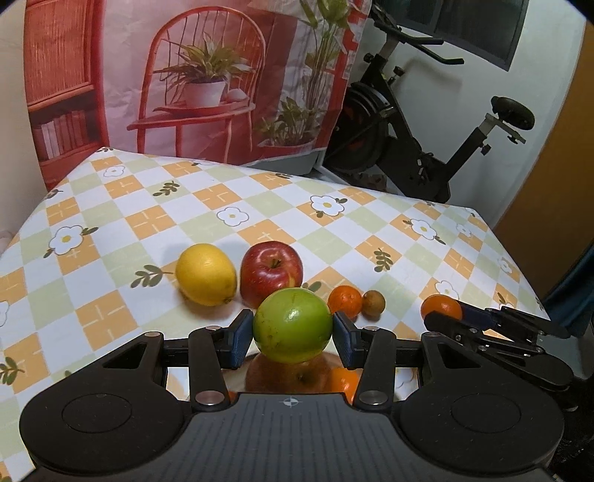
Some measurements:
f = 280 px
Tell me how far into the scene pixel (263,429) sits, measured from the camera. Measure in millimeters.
It's 50 millimeters away.
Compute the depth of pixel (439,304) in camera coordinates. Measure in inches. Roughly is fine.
Maybe 9 inches.
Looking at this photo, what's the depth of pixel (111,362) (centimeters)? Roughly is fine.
Its depth is about 7 centimeters.
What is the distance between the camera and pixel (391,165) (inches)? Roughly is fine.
50 inches.
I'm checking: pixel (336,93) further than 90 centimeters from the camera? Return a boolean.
True
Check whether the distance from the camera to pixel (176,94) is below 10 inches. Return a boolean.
False
